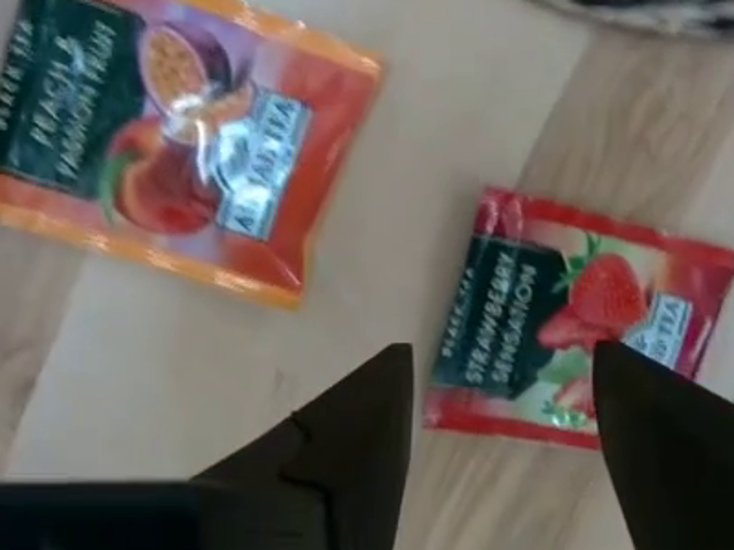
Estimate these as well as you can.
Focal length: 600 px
Question: Say the depth of the spot at (527, 50). Measure in millimetres. Number only.
Answer: 137

Question: Can you tell me which is farther away, the spot at (276, 475) or the spot at (312, 74)?
Answer: spot at (312, 74)

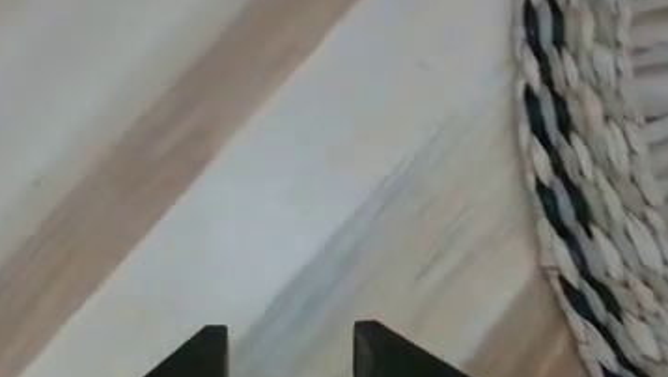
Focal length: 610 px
Question: Say the depth of the spot at (517, 316). Measure in millimetres. Number only.
Answer: 175

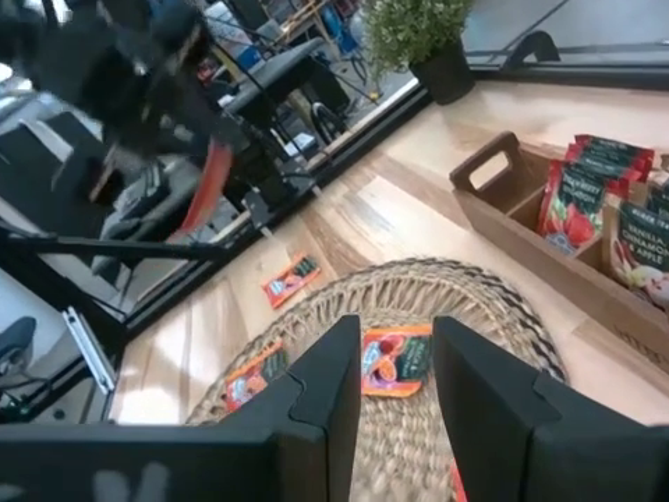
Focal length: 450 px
Question: Say the depth of the spot at (142, 343). Measure in millimetres. Number only.
Answer: 720

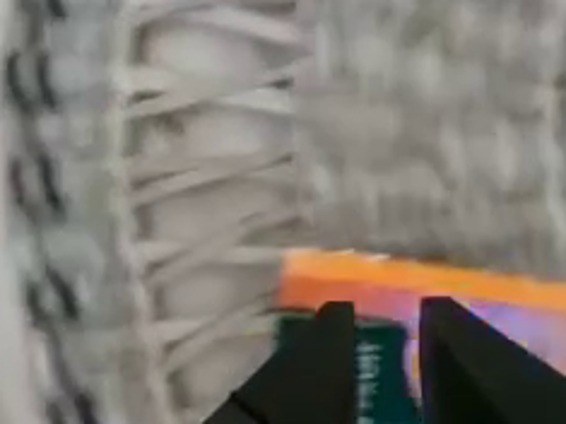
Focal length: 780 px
Question: Say the depth of the spot at (417, 61). Measure in millimetres. Number only.
Answer: 147

